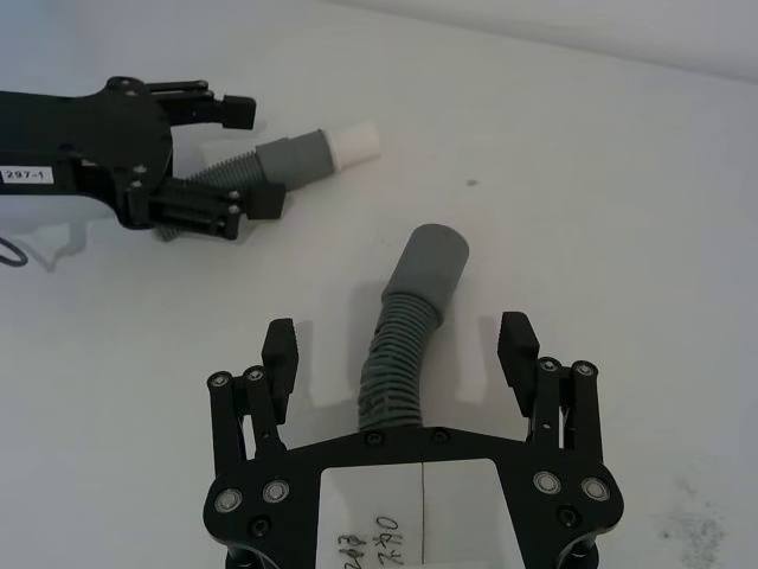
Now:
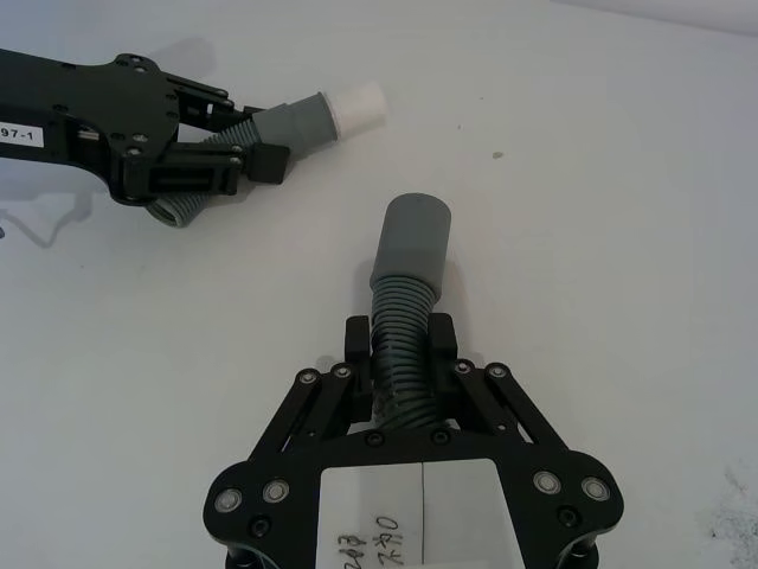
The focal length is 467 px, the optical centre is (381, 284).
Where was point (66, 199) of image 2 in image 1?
[62, 232]
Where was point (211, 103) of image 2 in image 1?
moved
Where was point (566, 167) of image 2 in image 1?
[531, 198]
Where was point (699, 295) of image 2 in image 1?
[650, 315]
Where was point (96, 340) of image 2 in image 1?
[91, 363]
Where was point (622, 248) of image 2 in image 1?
[581, 272]
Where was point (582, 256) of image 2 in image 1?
[545, 280]
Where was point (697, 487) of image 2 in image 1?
[648, 491]
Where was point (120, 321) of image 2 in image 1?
[114, 345]
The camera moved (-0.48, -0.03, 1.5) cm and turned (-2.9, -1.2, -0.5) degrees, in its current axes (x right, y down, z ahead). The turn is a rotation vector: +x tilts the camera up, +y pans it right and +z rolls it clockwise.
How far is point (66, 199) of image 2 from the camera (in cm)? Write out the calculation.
In image 1: (62, 232)
Lens distortion: small
With the camera's turn undone = (62, 232) rotated by (2.9, 1.2, 0.5) degrees = (75, 206)
Shift in x = 75 - 66 = 9 px, too small to triangulate
Estimated depth ≈ 23.8 cm
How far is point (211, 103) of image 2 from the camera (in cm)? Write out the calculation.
In image 1: it moved, so can't triangulate
Estimated depth ≈ 22.3 cm
